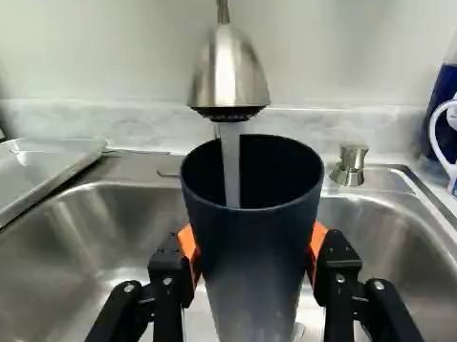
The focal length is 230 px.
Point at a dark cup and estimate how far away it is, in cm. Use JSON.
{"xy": [252, 245], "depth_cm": 9.4}
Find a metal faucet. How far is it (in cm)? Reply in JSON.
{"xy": [348, 174], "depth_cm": 35.0}
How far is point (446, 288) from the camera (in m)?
0.231
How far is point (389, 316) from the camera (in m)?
0.102
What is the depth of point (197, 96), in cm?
13.1
